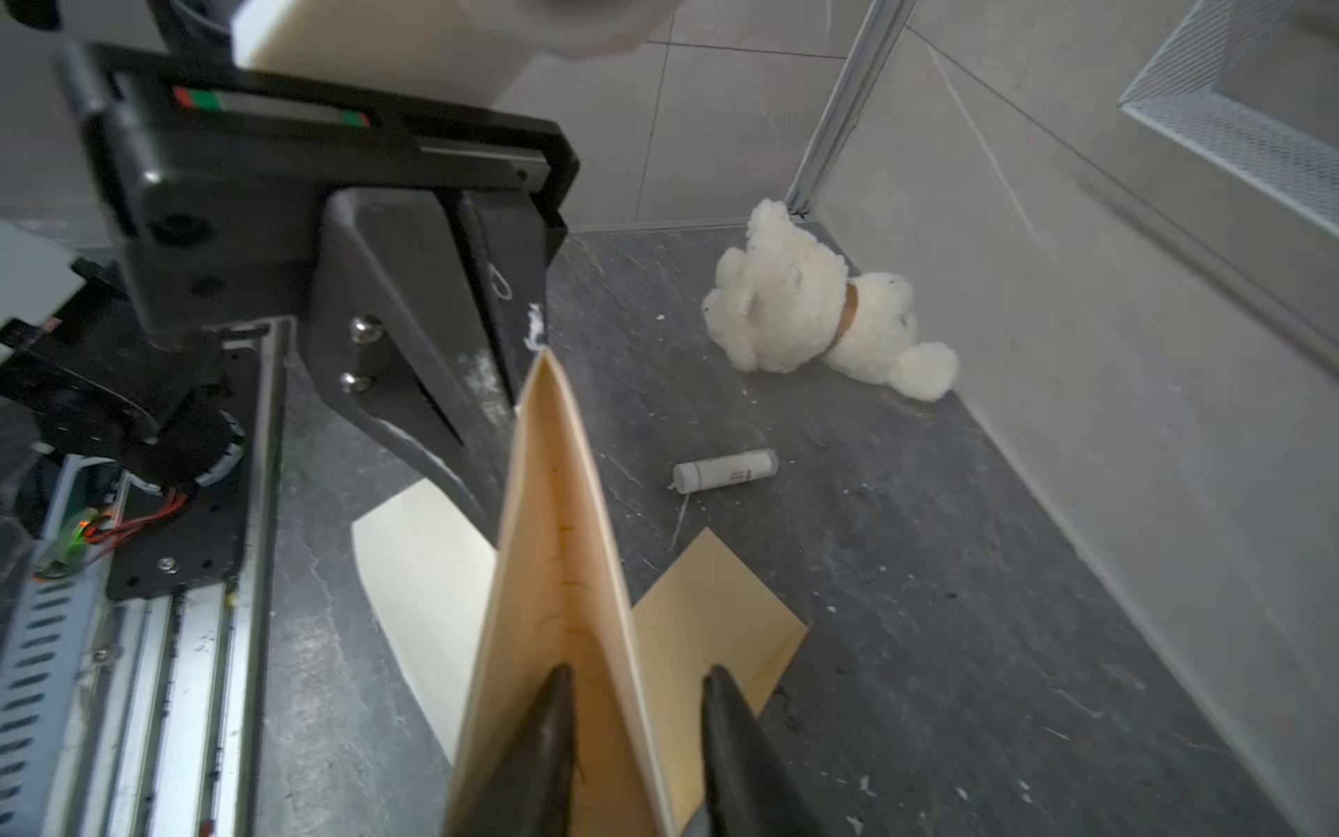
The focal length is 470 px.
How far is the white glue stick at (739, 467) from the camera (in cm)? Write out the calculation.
Physical size ~ 10.2 cm
Edge pixels: (674, 480), (777, 460)
Apparent size = sqrt((777 - 674)**2 + (480 - 460)**2) = 105 px
Distance from the camera = focal length * physical size / apparent size = 470 * 10.2 / 105 = 45.7 cm
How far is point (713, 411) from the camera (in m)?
0.488
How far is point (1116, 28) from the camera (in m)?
0.419
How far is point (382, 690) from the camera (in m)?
0.310
